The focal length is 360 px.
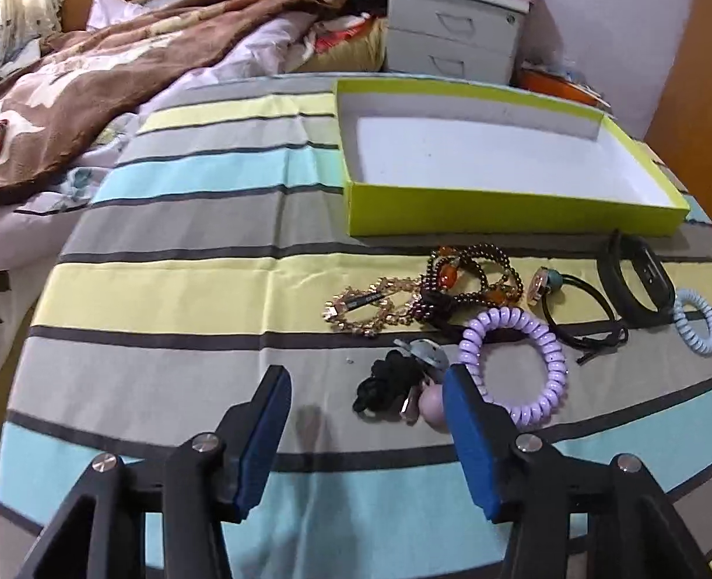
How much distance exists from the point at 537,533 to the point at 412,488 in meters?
0.075

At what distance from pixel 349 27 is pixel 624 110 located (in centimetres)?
113.6

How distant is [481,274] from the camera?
176mm

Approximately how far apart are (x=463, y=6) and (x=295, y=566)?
3.639 ft

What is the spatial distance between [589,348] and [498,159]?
16.0 centimetres

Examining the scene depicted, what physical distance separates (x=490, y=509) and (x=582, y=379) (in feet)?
0.370

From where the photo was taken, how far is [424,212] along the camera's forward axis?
0.587ft

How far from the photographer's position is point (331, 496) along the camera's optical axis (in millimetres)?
115

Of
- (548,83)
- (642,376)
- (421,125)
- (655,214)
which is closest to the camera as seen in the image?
(642,376)

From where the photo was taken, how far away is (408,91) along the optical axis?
26.4 cm

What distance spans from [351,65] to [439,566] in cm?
103.4

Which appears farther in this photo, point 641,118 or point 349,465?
point 641,118

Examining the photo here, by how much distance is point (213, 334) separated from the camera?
0.153 metres

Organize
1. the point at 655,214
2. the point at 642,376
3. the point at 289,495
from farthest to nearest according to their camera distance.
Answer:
1. the point at 655,214
2. the point at 642,376
3. the point at 289,495

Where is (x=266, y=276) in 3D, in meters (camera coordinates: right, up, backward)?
(-0.044, 0.006, -0.173)

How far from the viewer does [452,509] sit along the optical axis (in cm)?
11.3

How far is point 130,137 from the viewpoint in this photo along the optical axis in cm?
38.6

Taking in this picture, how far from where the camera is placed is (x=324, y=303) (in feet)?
0.539

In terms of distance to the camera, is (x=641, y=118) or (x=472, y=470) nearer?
(x=472, y=470)

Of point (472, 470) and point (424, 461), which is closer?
point (472, 470)

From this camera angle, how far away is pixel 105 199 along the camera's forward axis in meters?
0.208

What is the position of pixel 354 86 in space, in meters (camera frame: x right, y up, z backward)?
(-0.002, 0.164, -0.257)

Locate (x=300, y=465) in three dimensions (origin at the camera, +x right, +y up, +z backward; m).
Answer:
(-0.021, -0.066, -0.122)
